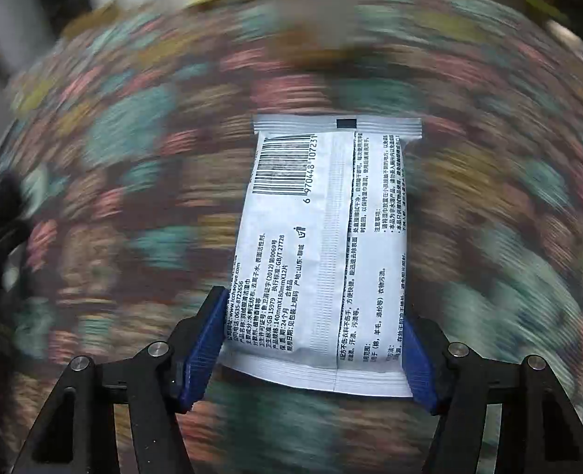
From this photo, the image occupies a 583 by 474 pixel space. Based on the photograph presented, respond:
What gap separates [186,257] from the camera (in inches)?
6.19

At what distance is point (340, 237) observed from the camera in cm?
11.4

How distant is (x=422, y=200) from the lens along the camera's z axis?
0.159 metres

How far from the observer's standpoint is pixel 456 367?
66 mm

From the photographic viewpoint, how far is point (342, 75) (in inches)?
8.63

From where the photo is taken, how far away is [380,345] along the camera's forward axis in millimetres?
98

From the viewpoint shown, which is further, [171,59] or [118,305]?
[171,59]

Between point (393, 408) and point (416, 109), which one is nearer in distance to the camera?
point (393, 408)

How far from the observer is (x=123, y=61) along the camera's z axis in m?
0.290

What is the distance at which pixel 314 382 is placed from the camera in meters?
0.104

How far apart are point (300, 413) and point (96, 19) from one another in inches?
117.27

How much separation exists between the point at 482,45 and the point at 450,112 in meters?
0.194

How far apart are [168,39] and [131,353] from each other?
1.241 ft

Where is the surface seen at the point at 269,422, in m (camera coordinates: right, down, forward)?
(-0.012, 0.088, 0.116)

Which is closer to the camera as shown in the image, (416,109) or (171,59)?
(416,109)

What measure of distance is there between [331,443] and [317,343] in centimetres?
5.8

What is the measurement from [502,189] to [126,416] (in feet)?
0.903

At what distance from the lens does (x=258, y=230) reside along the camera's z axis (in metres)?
0.121

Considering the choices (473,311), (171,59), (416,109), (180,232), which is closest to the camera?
(473,311)

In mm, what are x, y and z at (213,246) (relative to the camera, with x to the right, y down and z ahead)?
(-44, 6, 159)

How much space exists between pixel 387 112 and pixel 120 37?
1.563ft

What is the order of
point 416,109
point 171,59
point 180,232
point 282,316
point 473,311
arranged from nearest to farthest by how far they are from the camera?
point 282,316
point 473,311
point 180,232
point 416,109
point 171,59

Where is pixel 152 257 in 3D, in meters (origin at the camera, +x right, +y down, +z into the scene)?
(-0.083, 0.014, 0.159)
